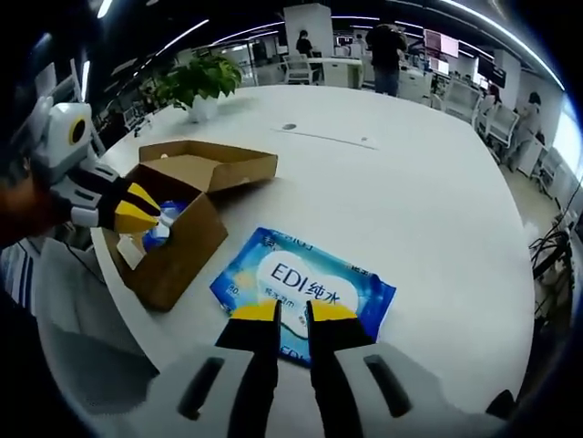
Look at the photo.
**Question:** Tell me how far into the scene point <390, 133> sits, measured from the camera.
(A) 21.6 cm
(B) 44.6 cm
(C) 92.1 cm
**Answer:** (B)

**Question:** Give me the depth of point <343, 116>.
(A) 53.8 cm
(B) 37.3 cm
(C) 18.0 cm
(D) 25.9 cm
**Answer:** (A)

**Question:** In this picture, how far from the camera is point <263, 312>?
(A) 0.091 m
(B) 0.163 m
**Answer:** (A)

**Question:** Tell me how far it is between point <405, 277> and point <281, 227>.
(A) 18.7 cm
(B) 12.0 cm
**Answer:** (A)

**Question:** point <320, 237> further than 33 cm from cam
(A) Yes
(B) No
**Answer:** (B)

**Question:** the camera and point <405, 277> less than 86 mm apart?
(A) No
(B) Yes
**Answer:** (A)

